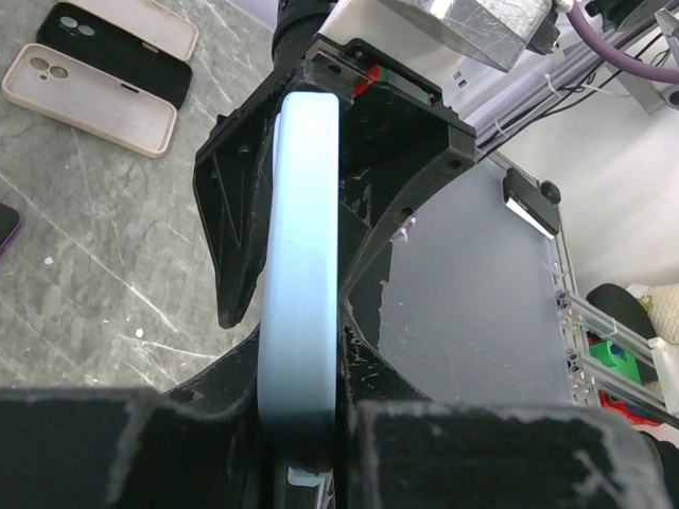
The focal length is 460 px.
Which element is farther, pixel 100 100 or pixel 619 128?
pixel 619 128

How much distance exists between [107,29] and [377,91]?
1.545ft

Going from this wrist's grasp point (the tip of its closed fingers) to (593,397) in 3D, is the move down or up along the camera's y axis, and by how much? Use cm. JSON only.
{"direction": "down", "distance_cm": 21.7}

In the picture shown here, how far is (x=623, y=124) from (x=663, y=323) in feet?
2.439

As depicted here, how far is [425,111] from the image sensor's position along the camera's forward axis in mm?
188

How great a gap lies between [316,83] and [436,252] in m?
0.550

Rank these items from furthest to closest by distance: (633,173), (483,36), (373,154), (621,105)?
(633,173) → (621,105) → (373,154) → (483,36)

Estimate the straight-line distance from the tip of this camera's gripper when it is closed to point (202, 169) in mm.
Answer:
108

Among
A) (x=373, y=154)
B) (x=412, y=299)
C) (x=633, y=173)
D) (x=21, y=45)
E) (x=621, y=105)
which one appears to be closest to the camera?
(x=373, y=154)

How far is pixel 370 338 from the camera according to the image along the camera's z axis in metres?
0.533

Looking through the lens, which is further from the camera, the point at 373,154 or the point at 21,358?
the point at 21,358

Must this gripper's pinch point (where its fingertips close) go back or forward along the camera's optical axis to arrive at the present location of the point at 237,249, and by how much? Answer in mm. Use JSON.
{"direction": "forward", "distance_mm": 56}

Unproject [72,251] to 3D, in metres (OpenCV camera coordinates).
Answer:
(-0.231, -0.002, 0.390)

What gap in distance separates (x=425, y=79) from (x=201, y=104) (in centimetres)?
42.5

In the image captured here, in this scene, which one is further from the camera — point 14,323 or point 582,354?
point 582,354

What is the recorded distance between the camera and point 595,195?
49.59 inches

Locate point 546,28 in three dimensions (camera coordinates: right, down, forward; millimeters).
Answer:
(69, -75, 151)

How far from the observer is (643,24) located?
0.611m

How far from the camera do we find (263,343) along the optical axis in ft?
0.236

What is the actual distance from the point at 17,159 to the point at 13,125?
0.121 feet

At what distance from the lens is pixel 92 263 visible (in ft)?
1.297

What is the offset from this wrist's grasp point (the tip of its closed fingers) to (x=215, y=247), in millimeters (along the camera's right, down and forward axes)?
(-51, -22, 71)

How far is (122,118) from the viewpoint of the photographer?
473mm

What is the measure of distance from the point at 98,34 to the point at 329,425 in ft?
1.871

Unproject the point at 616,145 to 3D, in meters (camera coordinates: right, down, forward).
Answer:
(0.669, -0.262, 1.106)

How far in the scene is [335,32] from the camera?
6.76 inches

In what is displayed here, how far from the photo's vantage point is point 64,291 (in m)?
0.372
